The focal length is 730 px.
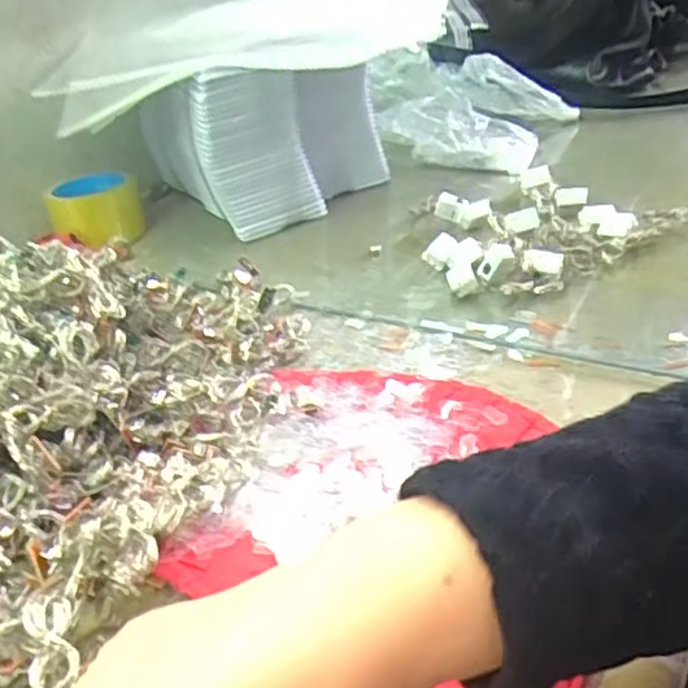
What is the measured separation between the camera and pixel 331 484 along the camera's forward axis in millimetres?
392

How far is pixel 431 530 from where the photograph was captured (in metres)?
0.211

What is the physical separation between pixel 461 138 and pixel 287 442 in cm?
44.4

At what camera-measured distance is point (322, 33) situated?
0.905 metres

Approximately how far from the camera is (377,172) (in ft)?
2.519

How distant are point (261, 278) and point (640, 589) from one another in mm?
460

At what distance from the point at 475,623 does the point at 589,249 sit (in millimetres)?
406

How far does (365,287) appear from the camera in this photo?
58.0 centimetres

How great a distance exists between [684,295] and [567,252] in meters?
0.086

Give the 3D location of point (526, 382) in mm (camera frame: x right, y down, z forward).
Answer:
(112, 24, 447)

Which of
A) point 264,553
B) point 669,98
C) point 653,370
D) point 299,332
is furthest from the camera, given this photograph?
point 669,98

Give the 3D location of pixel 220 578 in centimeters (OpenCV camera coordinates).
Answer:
(-5.9, 11.1, 34.6)

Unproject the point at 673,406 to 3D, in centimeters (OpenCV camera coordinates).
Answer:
(10.7, 2.0, 23.7)

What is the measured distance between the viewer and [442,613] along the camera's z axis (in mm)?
193

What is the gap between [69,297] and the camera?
46.9 centimetres

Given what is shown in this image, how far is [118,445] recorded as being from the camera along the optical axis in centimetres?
42.1

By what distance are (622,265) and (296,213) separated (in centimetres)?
31.8

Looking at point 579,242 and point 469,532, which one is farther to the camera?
point 579,242

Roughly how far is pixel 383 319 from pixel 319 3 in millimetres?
516

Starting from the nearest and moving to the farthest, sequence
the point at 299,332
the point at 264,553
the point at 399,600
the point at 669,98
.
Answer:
the point at 399,600 → the point at 264,553 → the point at 299,332 → the point at 669,98

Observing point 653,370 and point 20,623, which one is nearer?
point 20,623

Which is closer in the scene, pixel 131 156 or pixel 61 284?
pixel 61 284

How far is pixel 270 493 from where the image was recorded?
1.287ft
